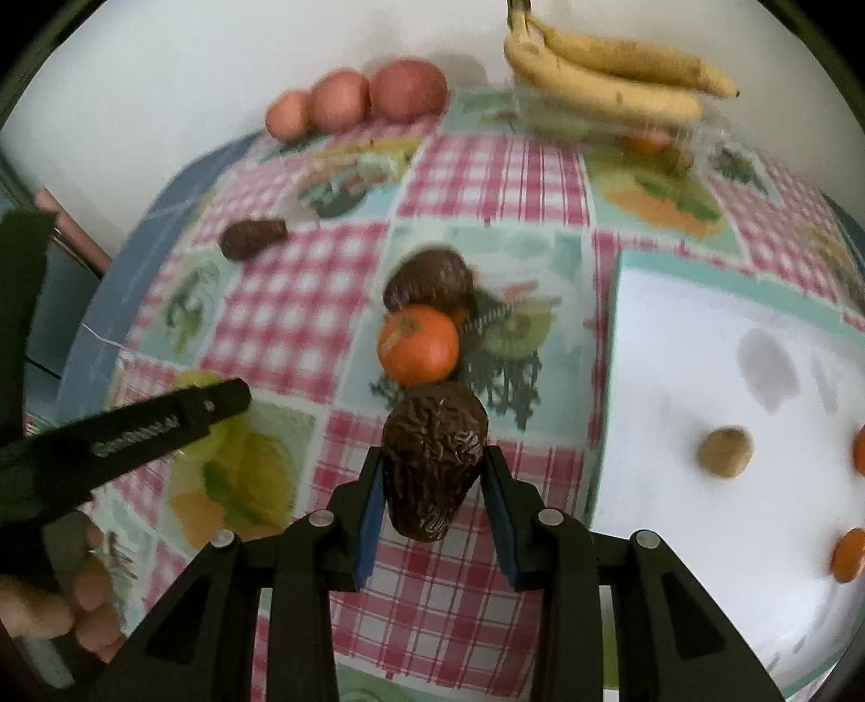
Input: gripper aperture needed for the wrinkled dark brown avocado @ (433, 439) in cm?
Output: around 3.1cm
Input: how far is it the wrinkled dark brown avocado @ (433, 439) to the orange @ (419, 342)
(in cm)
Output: around 4.8cm
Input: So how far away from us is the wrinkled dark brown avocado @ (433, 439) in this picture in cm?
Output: around 9.9cm
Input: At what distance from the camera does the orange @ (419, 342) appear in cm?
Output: around 13.3cm
